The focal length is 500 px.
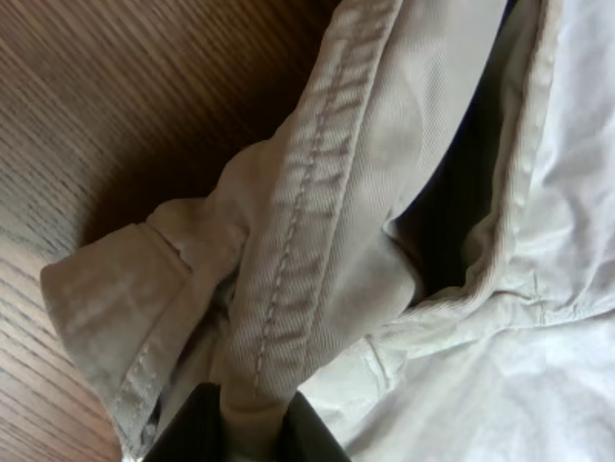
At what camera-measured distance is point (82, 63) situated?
17.9 cm

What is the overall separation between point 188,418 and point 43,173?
0.150 meters

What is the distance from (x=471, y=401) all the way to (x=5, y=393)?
23.4cm

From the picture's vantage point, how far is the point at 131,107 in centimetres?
19.0

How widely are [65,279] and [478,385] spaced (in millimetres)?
216

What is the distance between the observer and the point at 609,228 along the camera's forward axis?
0.261 meters

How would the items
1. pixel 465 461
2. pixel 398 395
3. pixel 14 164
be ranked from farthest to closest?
pixel 465 461 > pixel 398 395 > pixel 14 164

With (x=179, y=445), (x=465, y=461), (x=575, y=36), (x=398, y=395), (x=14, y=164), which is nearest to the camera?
(x=179, y=445)

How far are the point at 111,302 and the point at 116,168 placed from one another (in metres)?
0.064

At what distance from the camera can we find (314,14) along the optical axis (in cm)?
20.0

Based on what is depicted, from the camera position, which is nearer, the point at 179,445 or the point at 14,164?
the point at 179,445

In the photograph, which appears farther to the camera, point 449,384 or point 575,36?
point 449,384

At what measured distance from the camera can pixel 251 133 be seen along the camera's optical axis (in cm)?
20.8

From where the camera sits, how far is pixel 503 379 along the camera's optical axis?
0.281m

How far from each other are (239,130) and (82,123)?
0.062 m

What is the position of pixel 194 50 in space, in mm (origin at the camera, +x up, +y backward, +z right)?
(70, -190, -44)

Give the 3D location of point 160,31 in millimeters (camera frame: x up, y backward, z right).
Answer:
(76, -184, -56)

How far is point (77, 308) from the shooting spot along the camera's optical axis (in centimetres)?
15.6

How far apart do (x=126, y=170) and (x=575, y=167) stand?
201 mm

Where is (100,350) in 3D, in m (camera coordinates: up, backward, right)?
(-0.038, -0.152, -0.066)

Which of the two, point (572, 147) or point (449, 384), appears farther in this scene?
point (449, 384)

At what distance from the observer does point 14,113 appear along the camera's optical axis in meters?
0.177

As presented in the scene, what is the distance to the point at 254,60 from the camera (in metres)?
0.199
